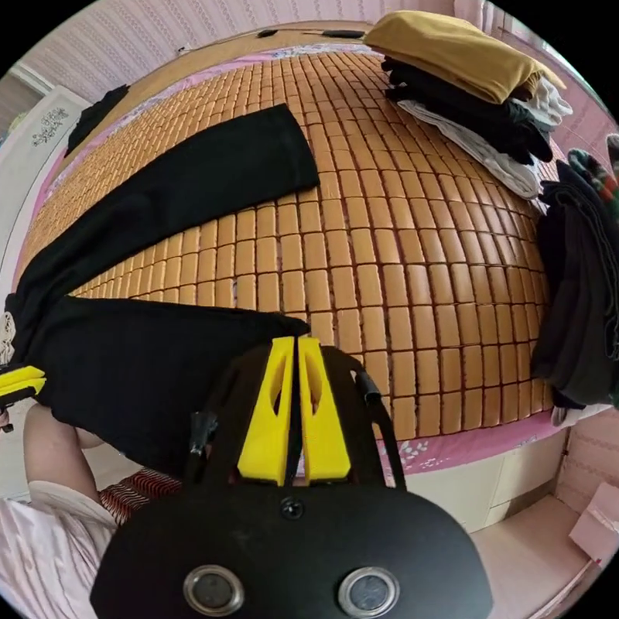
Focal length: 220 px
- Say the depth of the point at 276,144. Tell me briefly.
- The camera is 26.2 cm from the point at 276,144.
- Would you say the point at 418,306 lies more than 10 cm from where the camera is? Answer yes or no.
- Yes
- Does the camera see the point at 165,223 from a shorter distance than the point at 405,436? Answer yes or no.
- No
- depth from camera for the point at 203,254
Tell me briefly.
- Roughly 24.0 cm from the viewpoint.
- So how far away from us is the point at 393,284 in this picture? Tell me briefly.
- 20.9 cm.
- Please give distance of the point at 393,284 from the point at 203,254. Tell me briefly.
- 21.6 cm
